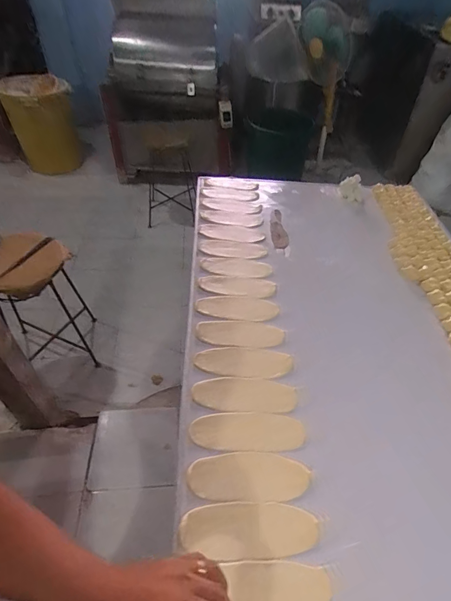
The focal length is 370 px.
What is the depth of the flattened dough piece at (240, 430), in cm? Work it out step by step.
Opposite edges: (189, 431), (305, 433)
Real span ≈ 20.0 cm
Span in the image = √((305 − 189)² + (433 − 431)²) = 116 px
Depth = focal length × real span ÷ span in the image = 370 × 20.0 ÷ 116 = 63.8 cm
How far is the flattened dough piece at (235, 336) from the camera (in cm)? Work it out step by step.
Opposite edges: (195, 332), (284, 336)
Real span ≈ 19.1 cm
Span in the image = √((284 − 195)² + (336 − 332)²) = 89 px
Depth = focal length × real span ÷ span in the image = 370 × 19.1 ÷ 89 = 79.4 cm
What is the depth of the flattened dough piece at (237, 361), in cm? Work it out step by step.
Opposite edges: (193, 359), (292, 366)
Real span ≈ 20.0 cm
Span in the image = √((292 − 193)² + (366 − 359)²) = 99 px
Depth = focal length × real span ÷ span in the image = 370 × 20.0 ÷ 99 = 74.7 cm
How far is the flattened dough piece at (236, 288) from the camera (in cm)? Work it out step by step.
Opposite edges: (197, 284), (276, 290)
Real span ≈ 19.0 cm
Span in the image = √((276 − 197)² + (290 − 284)²) = 79 px
Depth = focal length × real span ÷ span in the image = 370 × 19.0 ÷ 79 = 89.0 cm
